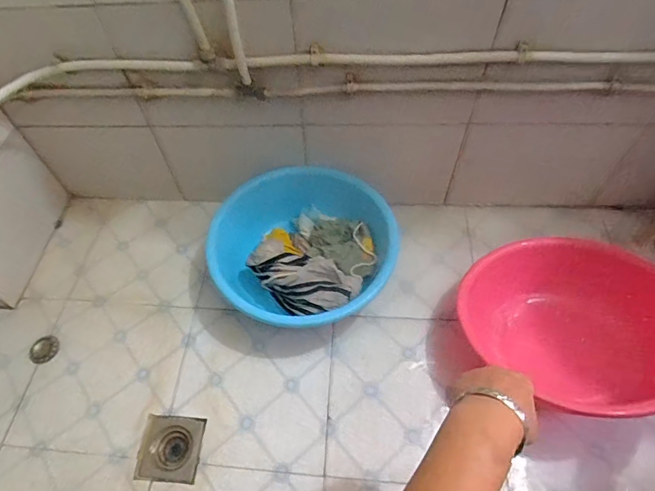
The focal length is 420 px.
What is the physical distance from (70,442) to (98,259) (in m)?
0.40

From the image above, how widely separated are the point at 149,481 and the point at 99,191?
704mm

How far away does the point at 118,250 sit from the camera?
0.96 meters

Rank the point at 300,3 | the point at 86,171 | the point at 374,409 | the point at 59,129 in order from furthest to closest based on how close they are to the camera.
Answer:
the point at 86,171, the point at 59,129, the point at 374,409, the point at 300,3

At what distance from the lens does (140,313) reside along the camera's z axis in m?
0.88

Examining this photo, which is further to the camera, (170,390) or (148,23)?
(170,390)

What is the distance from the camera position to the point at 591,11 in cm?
64.9

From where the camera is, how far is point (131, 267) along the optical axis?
0.94m

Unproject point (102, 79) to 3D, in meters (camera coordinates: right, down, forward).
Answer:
(-0.427, -0.315, 0.767)

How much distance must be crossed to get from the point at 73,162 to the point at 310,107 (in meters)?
0.60

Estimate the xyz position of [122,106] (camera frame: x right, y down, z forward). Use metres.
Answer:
(-0.417, -0.283, 0.824)

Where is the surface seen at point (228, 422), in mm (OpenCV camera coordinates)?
(-182, 325, 756)

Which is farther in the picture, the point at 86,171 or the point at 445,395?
the point at 86,171

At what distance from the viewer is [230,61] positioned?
70.4cm

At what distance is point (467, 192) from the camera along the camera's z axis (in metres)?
1.00

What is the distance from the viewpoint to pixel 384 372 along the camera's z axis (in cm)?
80.8

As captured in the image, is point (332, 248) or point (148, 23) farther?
point (332, 248)

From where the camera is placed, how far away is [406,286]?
89.6cm

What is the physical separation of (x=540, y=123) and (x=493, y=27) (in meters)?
0.21

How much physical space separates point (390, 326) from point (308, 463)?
300 millimetres

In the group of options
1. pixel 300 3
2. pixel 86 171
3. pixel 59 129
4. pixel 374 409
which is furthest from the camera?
pixel 86 171

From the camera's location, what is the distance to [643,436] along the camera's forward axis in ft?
2.41

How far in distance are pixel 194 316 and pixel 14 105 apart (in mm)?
569
